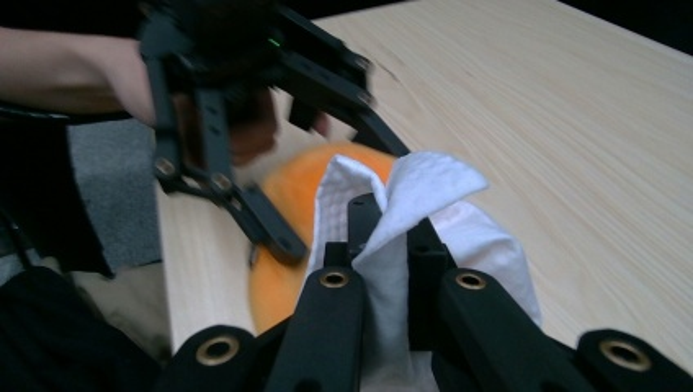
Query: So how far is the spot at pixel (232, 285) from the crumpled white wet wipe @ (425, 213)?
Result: 188 mm
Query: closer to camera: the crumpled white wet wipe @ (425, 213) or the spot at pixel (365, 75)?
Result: The crumpled white wet wipe @ (425, 213)
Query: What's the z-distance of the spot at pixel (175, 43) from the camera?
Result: 152 mm
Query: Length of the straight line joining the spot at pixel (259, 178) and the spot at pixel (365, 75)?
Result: 150 mm
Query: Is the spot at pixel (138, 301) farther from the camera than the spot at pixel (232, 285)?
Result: Yes
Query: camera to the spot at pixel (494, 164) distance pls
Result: 303 mm
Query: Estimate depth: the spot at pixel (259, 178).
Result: 301 mm
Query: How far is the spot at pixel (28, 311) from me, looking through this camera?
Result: 272 mm
